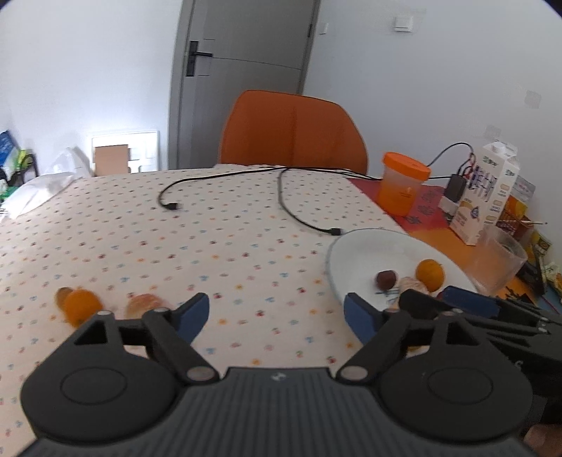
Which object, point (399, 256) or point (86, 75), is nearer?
point (399, 256)

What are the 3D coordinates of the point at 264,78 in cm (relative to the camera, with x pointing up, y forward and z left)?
(102.7, 150.1, 9.1)

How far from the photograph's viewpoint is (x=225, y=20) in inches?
46.34

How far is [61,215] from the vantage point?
0.31 m

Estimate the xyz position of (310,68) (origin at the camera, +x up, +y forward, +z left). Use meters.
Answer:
(1.133, 1.514, -0.217)

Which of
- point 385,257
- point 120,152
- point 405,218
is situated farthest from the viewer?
point 120,152

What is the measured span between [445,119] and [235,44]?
128.5 centimetres

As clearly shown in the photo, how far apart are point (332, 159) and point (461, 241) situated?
1.599ft

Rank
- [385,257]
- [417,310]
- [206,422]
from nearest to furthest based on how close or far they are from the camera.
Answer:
1. [206,422]
2. [417,310]
3. [385,257]

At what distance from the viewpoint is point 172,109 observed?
4.588ft

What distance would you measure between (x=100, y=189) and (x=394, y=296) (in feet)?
1.62

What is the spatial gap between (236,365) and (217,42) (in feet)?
5.56

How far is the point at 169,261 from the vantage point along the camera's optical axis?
11.01 inches

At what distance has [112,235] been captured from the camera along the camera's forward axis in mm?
296

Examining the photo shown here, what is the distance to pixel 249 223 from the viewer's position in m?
0.37

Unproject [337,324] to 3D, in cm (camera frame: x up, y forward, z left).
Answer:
(-9.0, 24.8, -5.9)

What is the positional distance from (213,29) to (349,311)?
5.636 feet

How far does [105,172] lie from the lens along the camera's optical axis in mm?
1379

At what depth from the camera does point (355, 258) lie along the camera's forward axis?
309 millimetres

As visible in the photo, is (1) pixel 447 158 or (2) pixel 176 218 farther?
(1) pixel 447 158

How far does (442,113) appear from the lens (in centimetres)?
75.4

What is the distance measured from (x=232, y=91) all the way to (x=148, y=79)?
0.55 meters

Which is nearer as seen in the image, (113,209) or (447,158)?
(113,209)
